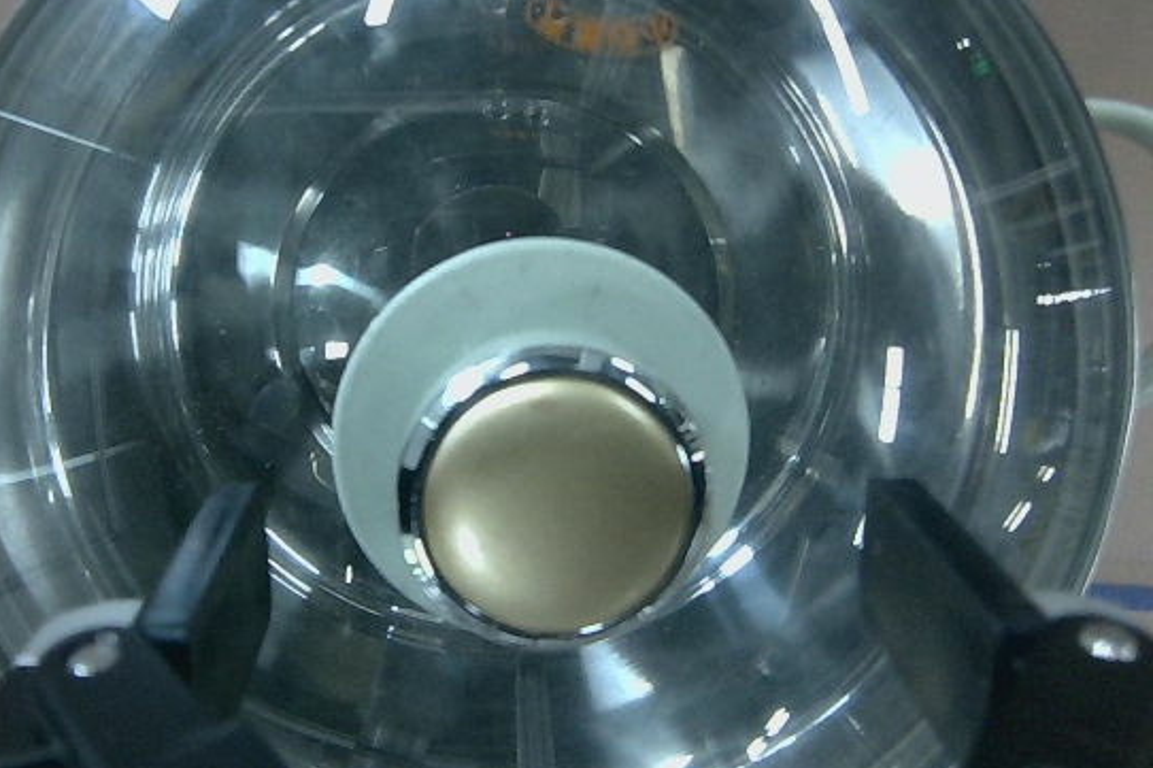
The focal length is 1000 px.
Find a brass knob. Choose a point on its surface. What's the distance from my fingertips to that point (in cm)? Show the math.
Where the fingertips would meet: pixel (561, 510), depth ≈ 15.9 cm
Brass knob: pixel (554, 507), depth ≈ 13.8 cm
Ahead = object depth − fingertip depth = 13.8 − 15.9 = -2.1 cm
Right of the fingertips ≈ -0.3 cm
Down from the fingertips ≈ -0.6 cm
Distance = √(ahead² + right² + down²) = √((-2.1)² + (-0.3)² + (-0.6)²) = 2.2 cm
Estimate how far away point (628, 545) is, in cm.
13.9
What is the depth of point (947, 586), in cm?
11.6
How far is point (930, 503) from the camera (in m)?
0.134
